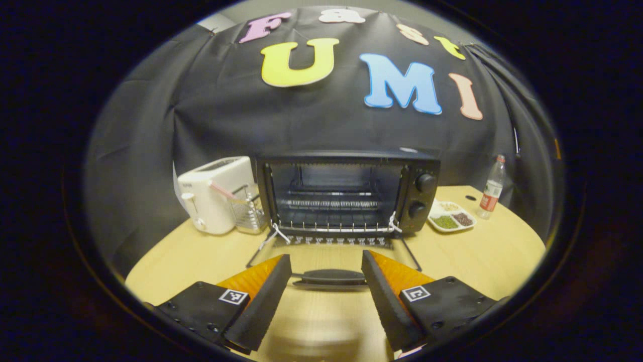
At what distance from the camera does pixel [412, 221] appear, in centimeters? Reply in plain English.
Pixel [412, 221] has a depth from the camera of 30.2 centimeters.

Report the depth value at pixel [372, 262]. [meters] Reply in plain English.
Pixel [372, 262] appears at a camera distance of 0.118 meters.

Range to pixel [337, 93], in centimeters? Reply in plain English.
The z-distance from the camera to pixel [337, 93] is 51.5 centimeters.

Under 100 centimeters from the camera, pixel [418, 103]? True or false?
True.

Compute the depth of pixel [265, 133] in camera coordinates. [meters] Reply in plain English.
In camera coordinates, pixel [265, 133] has a depth of 0.575 meters.

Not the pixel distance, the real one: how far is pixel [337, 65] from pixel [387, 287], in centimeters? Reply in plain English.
Going straight from pixel [337, 65] to pixel [387, 287] covers 73.4 centimeters.

